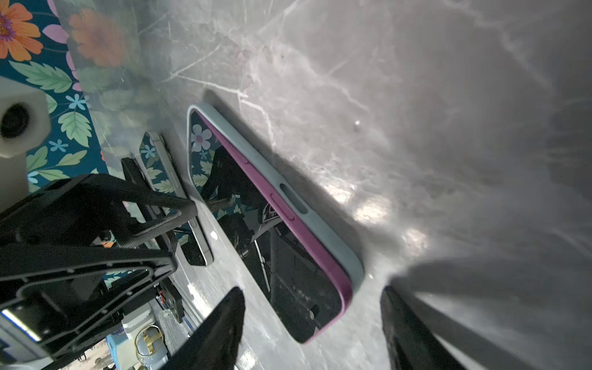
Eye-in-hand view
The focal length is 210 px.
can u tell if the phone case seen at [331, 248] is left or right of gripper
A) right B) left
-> A
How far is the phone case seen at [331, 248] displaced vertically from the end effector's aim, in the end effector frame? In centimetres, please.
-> up: 1.3 cm
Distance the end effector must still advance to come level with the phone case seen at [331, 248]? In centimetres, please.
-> 1.6 cm
